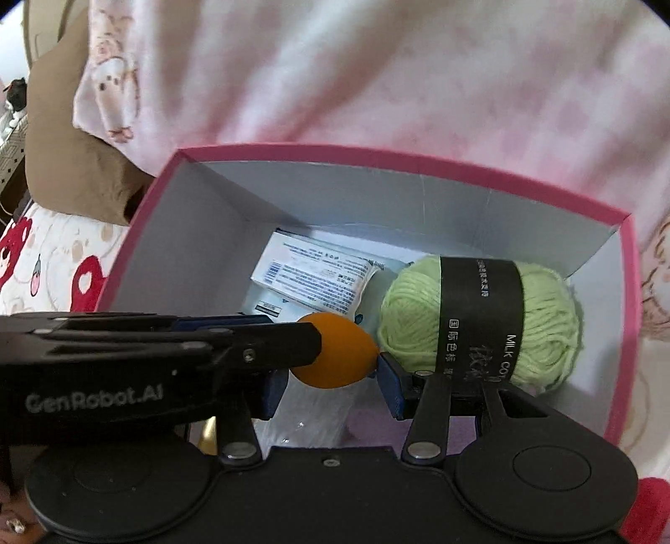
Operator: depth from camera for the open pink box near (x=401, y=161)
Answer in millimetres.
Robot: Looks like 138 mm.
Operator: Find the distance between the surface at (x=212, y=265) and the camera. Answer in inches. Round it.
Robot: Roughly 10 in.
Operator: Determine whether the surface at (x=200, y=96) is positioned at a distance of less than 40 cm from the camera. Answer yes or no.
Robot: yes
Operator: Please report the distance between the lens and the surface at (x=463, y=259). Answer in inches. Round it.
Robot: It's 6 in away.
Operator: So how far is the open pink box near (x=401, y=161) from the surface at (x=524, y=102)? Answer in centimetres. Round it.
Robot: Just about 7 cm.
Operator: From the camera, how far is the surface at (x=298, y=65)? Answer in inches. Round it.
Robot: About 6 in from the camera.
